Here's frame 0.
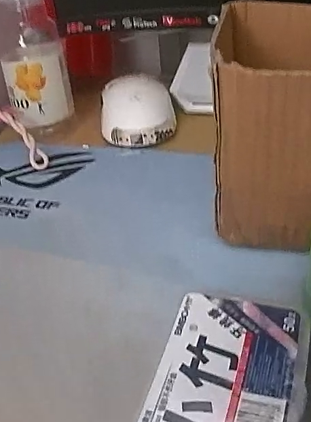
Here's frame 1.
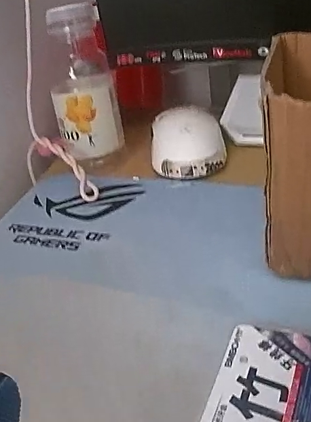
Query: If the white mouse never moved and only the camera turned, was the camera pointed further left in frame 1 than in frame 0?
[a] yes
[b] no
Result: a
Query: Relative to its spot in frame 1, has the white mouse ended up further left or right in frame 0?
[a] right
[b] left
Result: b
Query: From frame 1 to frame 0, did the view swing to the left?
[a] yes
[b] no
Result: b
